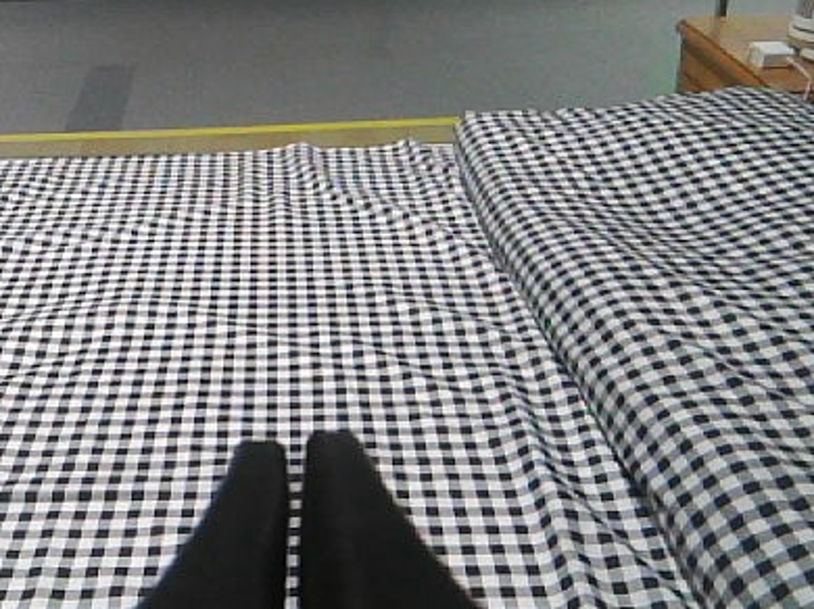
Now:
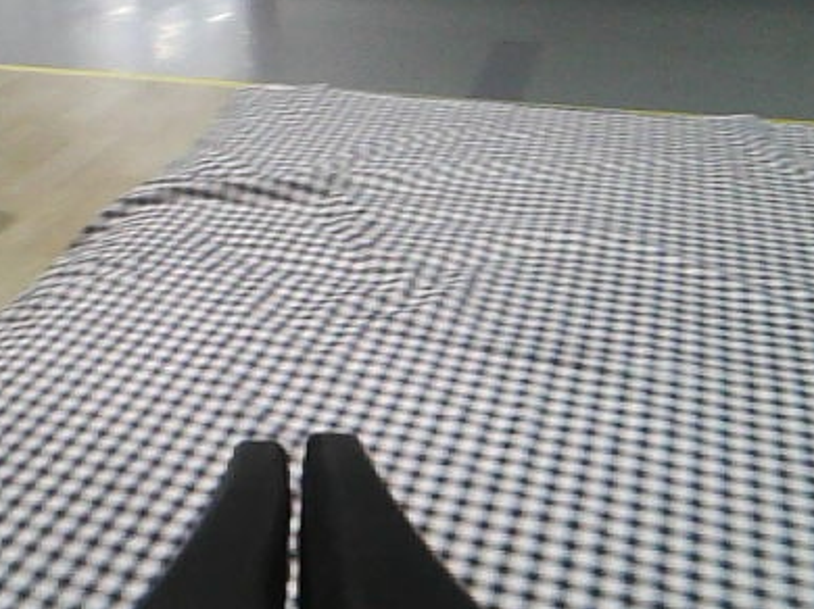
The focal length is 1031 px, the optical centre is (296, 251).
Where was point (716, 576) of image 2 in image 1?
out of view
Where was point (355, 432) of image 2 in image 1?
out of view
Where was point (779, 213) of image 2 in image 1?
[329, 253]
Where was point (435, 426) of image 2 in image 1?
out of view
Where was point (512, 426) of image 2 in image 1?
[18, 608]
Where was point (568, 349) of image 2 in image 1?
[101, 473]
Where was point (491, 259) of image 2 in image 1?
[23, 365]
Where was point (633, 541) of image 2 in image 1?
out of view
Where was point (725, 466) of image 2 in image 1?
hidden
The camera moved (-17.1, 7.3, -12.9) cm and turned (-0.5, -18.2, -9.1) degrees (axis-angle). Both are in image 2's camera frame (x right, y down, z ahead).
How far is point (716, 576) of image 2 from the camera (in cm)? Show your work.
In image 1: out of view, so can't triangulate
Depth ~ 71.1 cm
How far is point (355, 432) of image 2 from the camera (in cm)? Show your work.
In image 1: out of view, so can't triangulate
Depth ~ 86.0 cm
